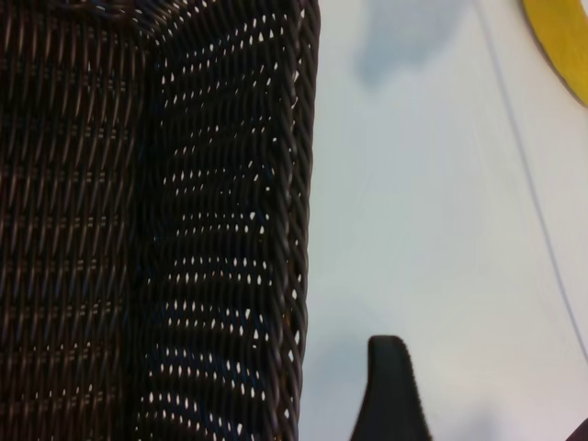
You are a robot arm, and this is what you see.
Input: How far is the spot at pixel 344,183 from me, looking through this camera?
Options: 30.6 centimeters | 18.6 centimeters | 11.3 centimeters
Output: 30.6 centimeters
Input: Between the spot at pixel 473,416 and the spot at pixel 344,183, what's the distance?
Options: 14.3 centimeters | 23.0 centimeters | 37.0 centimeters
Output: 23.0 centimeters
Input: Is the spot at pixel 473,416 more in the foreground than the spot at pixel 383,266?
Options: No | Yes
Output: No
Input: What's the depth of the spot at pixel 451,403 in this frame?
Options: 61.3 centimeters | 37.0 centimeters | 22.4 centimeters | 13.5 centimeters
Output: 37.0 centimeters
Input: ok so the spot at pixel 515,98 and the spot at pixel 354,195, which one is further away from the camera in this shot
Options: the spot at pixel 515,98 | the spot at pixel 354,195
Output: the spot at pixel 515,98
Input: How far is the spot at pixel 89,148 from me, looking through this camera?
Options: 49.9 centimeters | 22.4 centimeters | 33.4 centimeters | 15.0 centimeters
Output: 22.4 centimeters
Input: how far is the spot at pixel 451,403 from the spot at pixel 515,98 in real life
Options: 26.0 centimeters | 14.5 centimeters
Output: 26.0 centimeters
Input: Distance between the spot at pixel 89,148 and the spot at pixel 383,266 please
Options: 34.2 centimeters | 19.8 centimeters | 59.1 centimeters | 102.1 centimeters
Output: 19.8 centimeters
